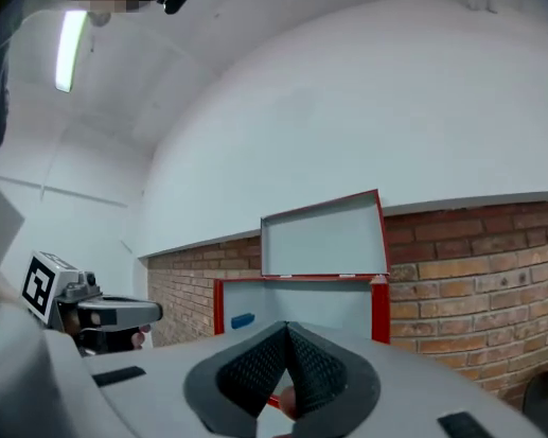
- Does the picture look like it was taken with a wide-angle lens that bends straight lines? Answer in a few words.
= Yes, lines look curved
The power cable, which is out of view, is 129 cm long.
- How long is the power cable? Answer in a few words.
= 129 cm
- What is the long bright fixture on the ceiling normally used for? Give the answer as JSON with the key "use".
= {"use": "lighting the room"}
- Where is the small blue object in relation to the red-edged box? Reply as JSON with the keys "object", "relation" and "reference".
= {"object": "small blue object", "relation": "in", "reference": "red-edged box"}
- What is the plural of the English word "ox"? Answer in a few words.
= Oxen
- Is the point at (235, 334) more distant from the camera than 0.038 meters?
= Yes
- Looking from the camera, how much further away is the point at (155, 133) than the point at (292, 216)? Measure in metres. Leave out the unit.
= 1.492
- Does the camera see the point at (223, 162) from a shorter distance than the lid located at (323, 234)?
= No
